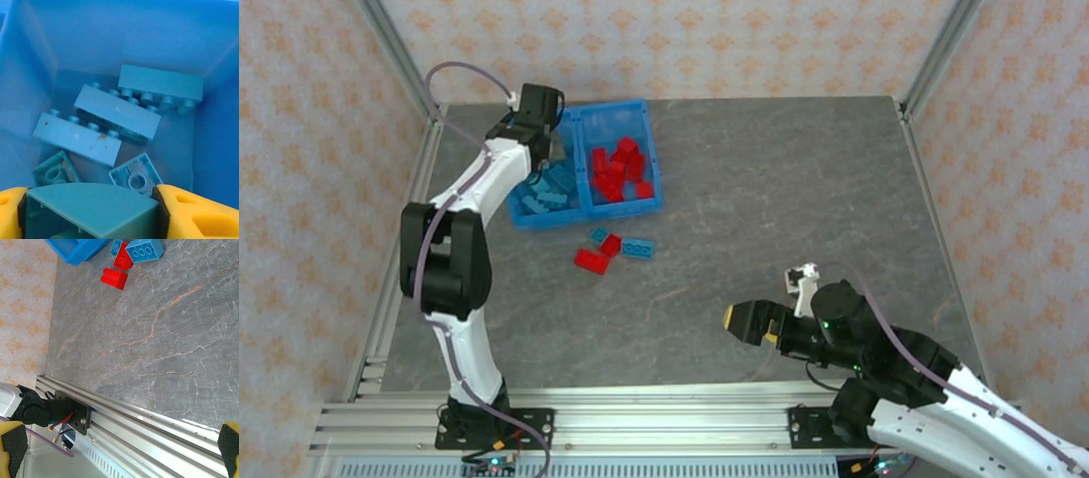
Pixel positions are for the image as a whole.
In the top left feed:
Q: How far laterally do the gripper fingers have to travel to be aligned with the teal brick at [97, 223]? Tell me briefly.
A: 2 millimeters to the right or so.
